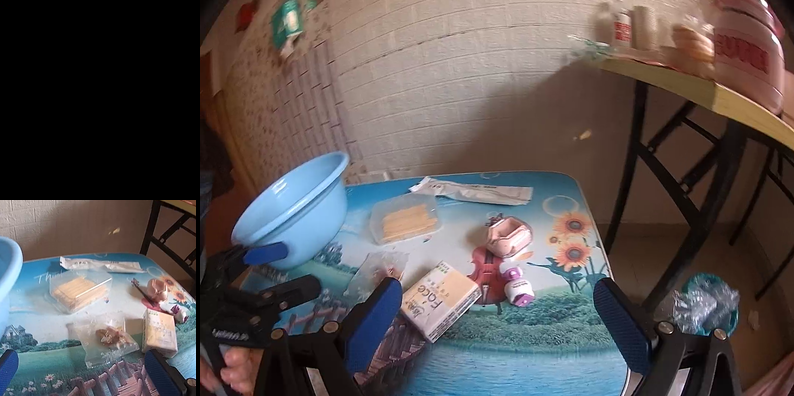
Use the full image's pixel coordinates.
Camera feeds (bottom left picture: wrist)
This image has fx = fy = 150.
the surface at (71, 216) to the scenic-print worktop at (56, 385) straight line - 69.6 centimetres.
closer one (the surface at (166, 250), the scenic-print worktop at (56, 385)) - The scenic-print worktop at (56, 385).
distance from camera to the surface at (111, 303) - 24.3 centimetres.
